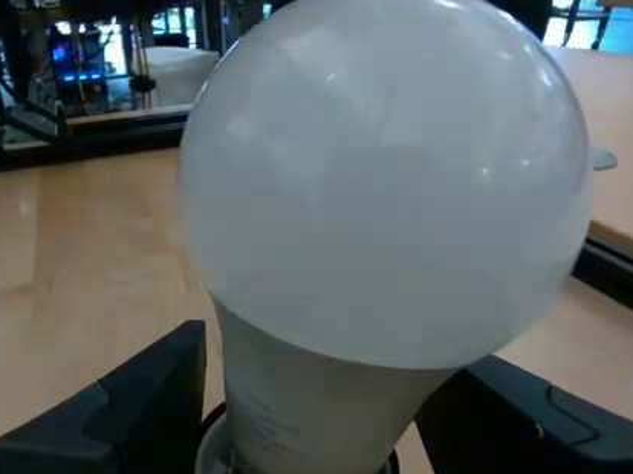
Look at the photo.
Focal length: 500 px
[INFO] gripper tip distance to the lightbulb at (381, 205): 6 centimetres
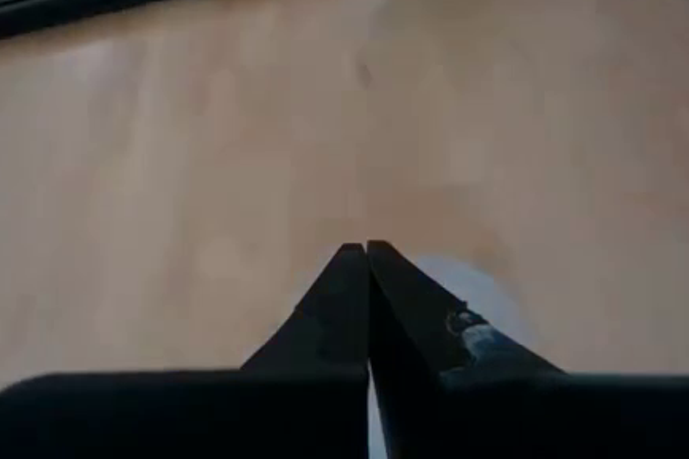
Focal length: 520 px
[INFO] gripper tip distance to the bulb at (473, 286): 10 centimetres
